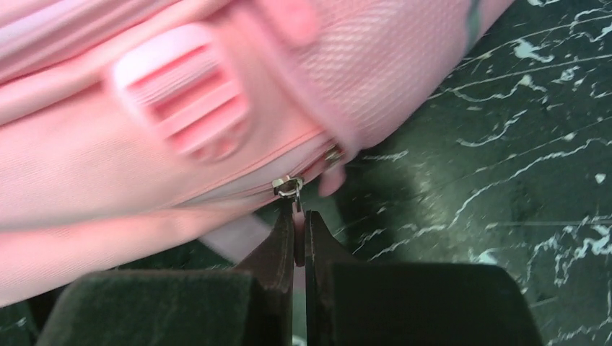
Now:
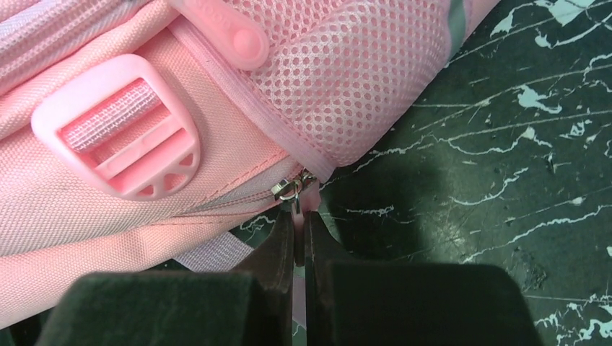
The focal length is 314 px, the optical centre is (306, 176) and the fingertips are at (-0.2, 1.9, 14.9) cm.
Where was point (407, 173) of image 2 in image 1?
[419, 121]
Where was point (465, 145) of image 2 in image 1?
[470, 93]
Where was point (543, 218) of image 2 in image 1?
[540, 154]
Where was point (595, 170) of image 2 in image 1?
[583, 109]
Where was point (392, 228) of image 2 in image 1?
[405, 171]
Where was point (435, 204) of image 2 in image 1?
[445, 147]
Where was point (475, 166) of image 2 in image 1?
[479, 111]
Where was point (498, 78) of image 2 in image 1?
[497, 33]
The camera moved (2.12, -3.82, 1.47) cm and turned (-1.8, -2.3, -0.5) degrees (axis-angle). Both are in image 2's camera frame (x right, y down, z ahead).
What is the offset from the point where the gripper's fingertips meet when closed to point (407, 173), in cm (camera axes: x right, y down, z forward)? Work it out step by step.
Same point in image 1: (419, 121)
Lens distortion: small
Corrected for the turn = (419, 121) rotated by (1.8, 2.3, 0.5) degrees = (435, 111)
Disparity in y = 111 - 173 = -62 px
Pixels from centre = 111 - 176 = -65 px
Depth = (focal length * move down - pixels from centre * move ahead) / disparity = (314 * (-3.82) - (-65) * 1.47) / (-62) = (-1199.48 - (-95.55)) / (-62) = -1103.93 / (-62) = 17.8 cm
Right of the camera = (x - centre x) * depth / focal length = (407 - 306) * 17.8 / 314 = 5.7 cm
Down from the camera = (y - centre y) * depth / focal length = (173 - 176) * 17.8 / 314 = -0.2 cm
From the fingertips = (right, down, depth) - fingertips = (5.7, -0.2, 17.8) - (-0.2, 1.9, 14.9) = (5.9, -2.1, 2.9) cm
Between the fingers? no
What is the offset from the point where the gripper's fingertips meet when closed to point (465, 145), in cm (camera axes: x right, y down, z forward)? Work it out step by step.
Same point in image 1: (470, 93)
Lens distortion: small
Corrected for the turn = (470, 93) rotated by (1.8, 2.3, 0.5) degrees = (489, 82)
Disparity in y = 82 - 145 = -63 px
Pixels from centre = 82 - 176 = -94 px
Depth = (focal length * move down - pixels from centre * move ahead) / disparity = (314 * (-3.82) - (-94) * 1.47) / (-63) = (-1199.48 - (-138.18)) / (-63) = -1061.3 / (-63) = 16.8 cm
Right of the camera = (x - centre x) * depth / focal length = (465 - 306) * 16.8 / 314 = 8.5 cm
Down from the camera = (y - centre y) * depth / focal length = (145 - 176) * 16.8 / 314 = -1.7 cm
From the fingertips = (right, down, depth) - fingertips = (8.5, -1.7, 16.8) - (-0.2, 1.9, 14.9) = (8.7, -3.6, 1.9) cm
Between the fingers? no
